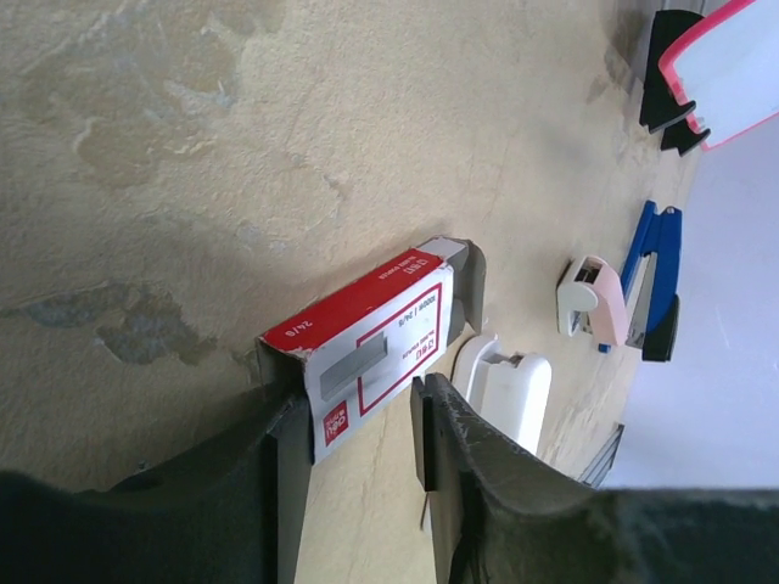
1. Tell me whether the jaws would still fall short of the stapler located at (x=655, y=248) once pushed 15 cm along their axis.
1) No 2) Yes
2
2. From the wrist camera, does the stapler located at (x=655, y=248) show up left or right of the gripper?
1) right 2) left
1
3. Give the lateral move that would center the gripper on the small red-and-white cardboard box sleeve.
Left 0.5 cm
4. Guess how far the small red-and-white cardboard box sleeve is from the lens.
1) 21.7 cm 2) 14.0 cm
2
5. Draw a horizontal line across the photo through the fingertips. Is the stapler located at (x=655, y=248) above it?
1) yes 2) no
1
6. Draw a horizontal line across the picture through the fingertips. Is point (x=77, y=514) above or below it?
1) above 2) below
2
